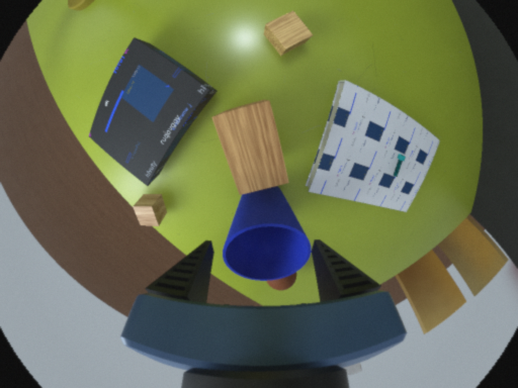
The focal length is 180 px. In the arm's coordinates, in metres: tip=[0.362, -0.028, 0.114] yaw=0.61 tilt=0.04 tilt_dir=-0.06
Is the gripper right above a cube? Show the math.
Cube: pixel (286, 32)
Where the gripper would land: (260, 202)
Error right in the picture: about 0.027 m
Error up in the picture: about 0.171 m
Picture right, in the arm's axes = (cos(yaw), sin(yaw)) = (cos(0.61), sin(0.61)) = (0.820, 0.573)
Picture up, in the arm's axes = (-sin(yaw), cos(yaw)) = (-0.573, 0.820)
Move = error right * picture right + error up * picture up = 0.027 * (0.820, 0.573) + 0.171 * (-0.573, 0.820) = (-0.076, 0.156) m
New position = tip + move = (0.362, -0.028) + (-0.076, 0.156) = (0.286, 0.128) m
Distance to move = sqrt((-0.076)^2 + 0.156^2) = 0.174 m
Lined up (within 0.02 m)? 0.174 >= 0.02, so no
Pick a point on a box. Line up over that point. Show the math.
Box: pixel (148, 109)
Where the gripper would land: (260, 202)
Error right in the picture: about -0.115 m
Error up in the picture: about 0.103 m
Picture right, in the arm's axes = (cos(yaw), sin(yaw)) = (cos(0.61), sin(0.61)) = (0.820, 0.573)
Picture up, in the arm's axes = (-sin(yaw), cos(yaw)) = (-0.573, 0.820)
Move = error right * picture right + error up * picture up = -0.115 * (0.820, 0.573) + 0.103 * (-0.573, 0.820) = (-0.153, 0.019) m
New position = tip + move = (0.362, -0.028) + (-0.153, 0.019) = (0.209, -0.009) m
Distance to move = sqrt((-0.153)^2 + 0.019^2) = 0.154 m
Lined up to begin with (within 0.02 m)? 0.154 >= 0.02, so no
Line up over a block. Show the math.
Block: pixel (252, 147)
Where the gripper would land: (260, 202)
Error right in the picture: about -0.007 m
Error up in the picture: about 0.062 m
Picture right, in the arm's axes = (cos(yaw), sin(yaw)) = (cos(0.61), sin(0.61)) = (0.820, 0.573)
Picture up, in the arm's axes = (-sin(yaw), cos(yaw)) = (-0.573, 0.820)
Move = error right * picture right + error up * picture up = -0.007 * (0.820, 0.573) + 0.062 * (-0.573, 0.820) = (-0.041, 0.047) m
New position = tip + move = (0.362, -0.028) + (-0.041, 0.047) = (0.321, 0.019) m
Distance to move = sqrt((-0.041)^2 + 0.047^2) = 0.062 m
Lined up to begin with (within 0.02 m)? 0.062 >= 0.02, so no
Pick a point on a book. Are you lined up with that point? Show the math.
Book: pixel (370, 152)
Where the gripper would land: (260, 202)
Error right in the picture: about 0.145 m
Error up in the picture: about 0.046 m
Picture right, in the arm's axes = (cos(yaw), sin(yaw)) = (cos(0.61), sin(0.61)) = (0.820, 0.573)
Picture up, in the arm's axes = (-sin(yaw), cos(yaw)) = (-0.573, 0.820)
Move = error right * picture right + error up * picture up = 0.145 * (0.820, 0.573) + 0.046 * (-0.573, 0.820) = (0.093, 0.121) m
New position = tip + move = (0.362, -0.028) + (0.093, 0.121) = (0.455, 0.093) m
Distance to move = sqrt(0.093^2 + 0.121^2) = 0.153 m
Lined up (within 0.02 m)? 0.153 >= 0.02, so no
